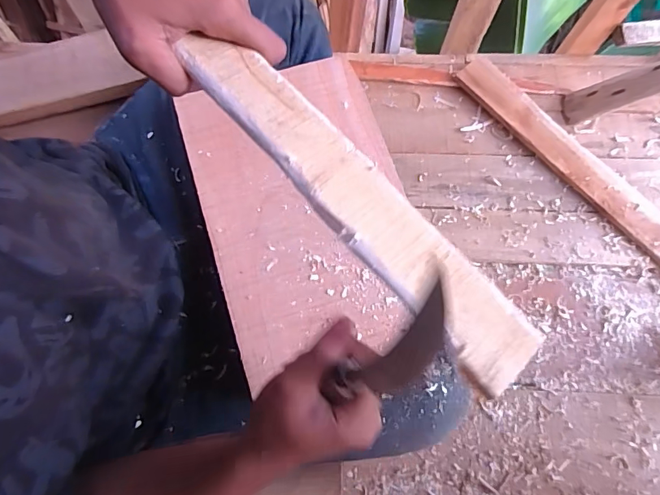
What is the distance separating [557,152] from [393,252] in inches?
22.85

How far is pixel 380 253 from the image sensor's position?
0.792 feet

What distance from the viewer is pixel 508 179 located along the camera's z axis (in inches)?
28.22

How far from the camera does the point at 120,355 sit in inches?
16.38

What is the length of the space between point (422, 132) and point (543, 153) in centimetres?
18.9

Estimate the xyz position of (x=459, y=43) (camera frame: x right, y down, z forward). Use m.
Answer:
(0.218, -0.342, 0.762)

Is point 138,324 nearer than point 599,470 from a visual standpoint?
Yes

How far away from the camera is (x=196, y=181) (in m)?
0.472

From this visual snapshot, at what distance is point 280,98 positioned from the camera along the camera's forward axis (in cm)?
27.5

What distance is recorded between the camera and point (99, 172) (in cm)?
49.1

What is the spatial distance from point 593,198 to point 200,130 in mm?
577

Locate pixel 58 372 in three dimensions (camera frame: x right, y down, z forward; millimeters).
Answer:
(-184, 84, 307)

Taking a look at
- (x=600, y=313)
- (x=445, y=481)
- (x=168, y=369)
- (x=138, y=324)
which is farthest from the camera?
(x=600, y=313)

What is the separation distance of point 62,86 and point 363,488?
0.752 m

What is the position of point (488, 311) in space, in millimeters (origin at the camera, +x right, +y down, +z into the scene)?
(84, 34, 240)

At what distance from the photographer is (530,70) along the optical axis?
765 millimetres

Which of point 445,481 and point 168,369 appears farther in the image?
point 445,481

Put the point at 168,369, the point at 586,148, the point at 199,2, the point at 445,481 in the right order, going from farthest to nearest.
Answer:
the point at 586,148
the point at 445,481
the point at 168,369
the point at 199,2

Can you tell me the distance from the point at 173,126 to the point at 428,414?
41.2cm

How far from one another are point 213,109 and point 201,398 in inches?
11.94

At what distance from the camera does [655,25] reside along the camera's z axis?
2.281 feet

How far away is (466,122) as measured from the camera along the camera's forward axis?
0.745 meters

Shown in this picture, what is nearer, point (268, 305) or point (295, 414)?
point (295, 414)
